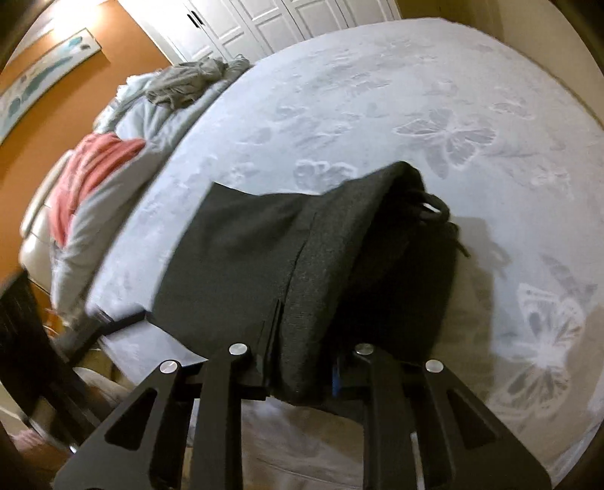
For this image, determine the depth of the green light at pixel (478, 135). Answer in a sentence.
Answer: I can't see the green light here.
Where in the image can you see a bed?
Answer: (378, 94)
How far is the surface at (122, 249) from me, looking through this camera? Answer in a sentence.
Answer: The surface at (122, 249) sits about 50.1 cm away.
